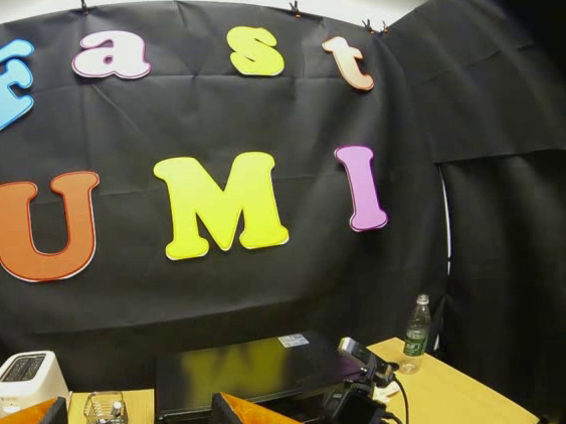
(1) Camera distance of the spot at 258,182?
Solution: About 890 mm.
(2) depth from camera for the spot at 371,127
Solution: About 1069 mm.
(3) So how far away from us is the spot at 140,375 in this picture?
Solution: About 659 mm.
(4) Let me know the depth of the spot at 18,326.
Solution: About 533 mm.
